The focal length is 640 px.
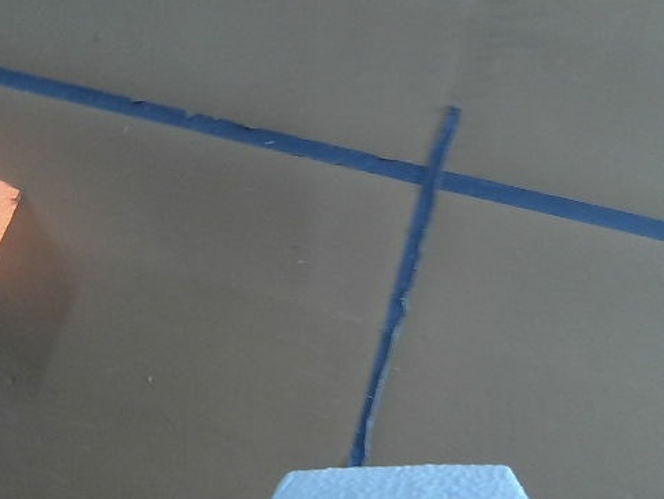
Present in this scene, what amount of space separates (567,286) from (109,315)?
0.796ft

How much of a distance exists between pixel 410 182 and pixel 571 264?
93mm

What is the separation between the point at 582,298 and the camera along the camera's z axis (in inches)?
12.57

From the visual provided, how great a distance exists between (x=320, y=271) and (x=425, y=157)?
8.1 cm

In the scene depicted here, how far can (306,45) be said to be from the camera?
13.49 inches

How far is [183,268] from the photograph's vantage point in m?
0.344

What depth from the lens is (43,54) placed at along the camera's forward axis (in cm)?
36.0

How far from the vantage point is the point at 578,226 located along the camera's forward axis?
0.321 m

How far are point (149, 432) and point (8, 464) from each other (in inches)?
3.25

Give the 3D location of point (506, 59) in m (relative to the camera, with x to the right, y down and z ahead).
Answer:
(0.090, -0.098, 0.330)

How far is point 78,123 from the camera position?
1.165ft

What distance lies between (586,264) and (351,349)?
12.8cm

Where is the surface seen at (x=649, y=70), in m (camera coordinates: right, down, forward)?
(0.161, -0.091, 0.322)

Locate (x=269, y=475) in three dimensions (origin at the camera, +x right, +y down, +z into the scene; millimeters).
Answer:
(-33, 120, 333)

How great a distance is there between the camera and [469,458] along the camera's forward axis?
12.64 inches

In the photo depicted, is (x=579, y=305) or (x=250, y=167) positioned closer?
(x=579, y=305)

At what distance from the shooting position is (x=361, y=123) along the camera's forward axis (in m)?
0.337

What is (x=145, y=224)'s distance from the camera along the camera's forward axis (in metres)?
0.348

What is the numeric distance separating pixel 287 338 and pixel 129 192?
0.117 m

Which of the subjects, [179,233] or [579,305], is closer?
[579,305]

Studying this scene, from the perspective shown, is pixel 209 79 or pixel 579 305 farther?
pixel 209 79
